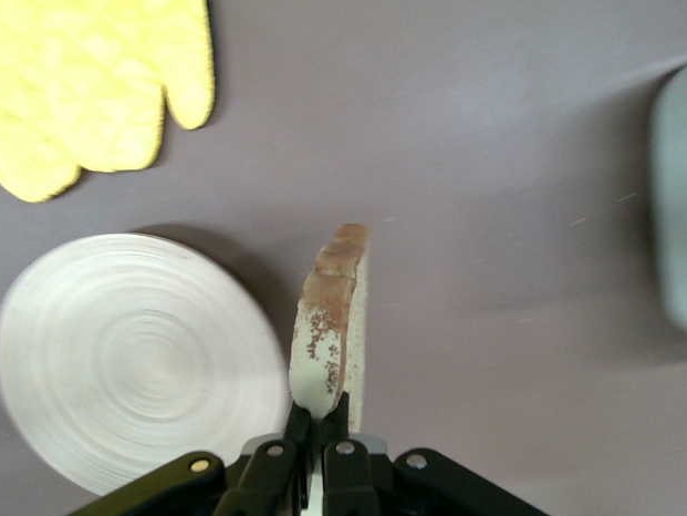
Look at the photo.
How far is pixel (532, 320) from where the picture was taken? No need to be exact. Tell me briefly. 43 cm, roughly.
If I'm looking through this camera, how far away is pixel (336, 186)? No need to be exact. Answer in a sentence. It's roughly 42 cm from the lens.
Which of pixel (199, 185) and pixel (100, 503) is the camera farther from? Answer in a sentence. Pixel (199, 185) is further away.
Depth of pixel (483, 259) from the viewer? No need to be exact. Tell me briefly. Somewhere near 42 cm.
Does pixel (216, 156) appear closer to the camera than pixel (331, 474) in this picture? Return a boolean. false
